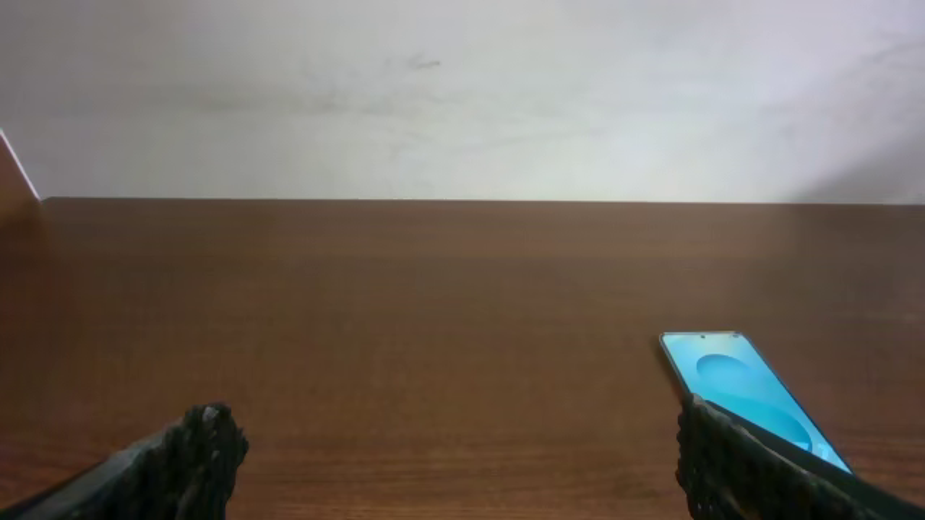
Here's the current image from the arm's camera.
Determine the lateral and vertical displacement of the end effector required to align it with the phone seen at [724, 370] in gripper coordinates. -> Right by 190mm, down by 149mm.
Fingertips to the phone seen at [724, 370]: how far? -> Roughly 313mm.
